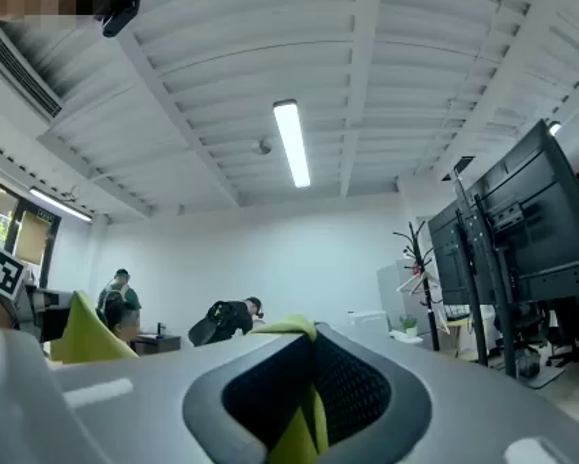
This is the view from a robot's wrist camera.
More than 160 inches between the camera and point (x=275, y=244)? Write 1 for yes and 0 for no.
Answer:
0
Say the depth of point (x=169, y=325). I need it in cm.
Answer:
271.8 centimetres
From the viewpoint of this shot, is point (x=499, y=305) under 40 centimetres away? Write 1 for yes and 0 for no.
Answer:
0
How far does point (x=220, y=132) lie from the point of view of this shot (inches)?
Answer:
79.7 inches
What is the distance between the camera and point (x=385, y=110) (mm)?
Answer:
1753 millimetres
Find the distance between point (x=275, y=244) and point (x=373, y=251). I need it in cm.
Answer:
137.4 centimetres
